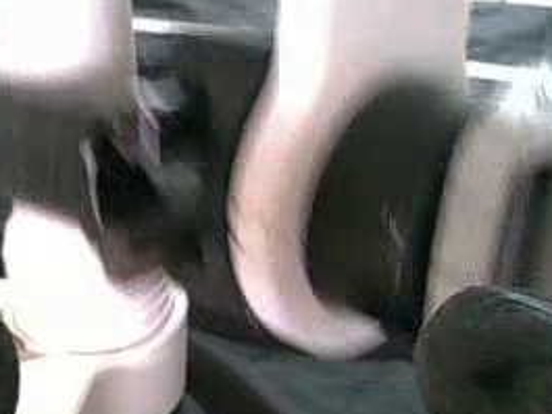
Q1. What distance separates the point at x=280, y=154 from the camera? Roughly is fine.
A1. It's roughly 13 centimetres from the lens.

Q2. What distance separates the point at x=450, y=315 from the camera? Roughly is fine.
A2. It's roughly 9 centimetres from the lens.

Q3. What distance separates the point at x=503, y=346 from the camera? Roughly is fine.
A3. It's roughly 8 centimetres from the lens.

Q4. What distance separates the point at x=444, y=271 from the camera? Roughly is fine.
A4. It's roughly 13 centimetres from the lens.

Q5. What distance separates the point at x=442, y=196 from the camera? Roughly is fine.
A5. It's roughly 13 centimetres from the lens.

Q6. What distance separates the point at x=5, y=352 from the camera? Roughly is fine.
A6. It's roughly 9 centimetres from the lens.

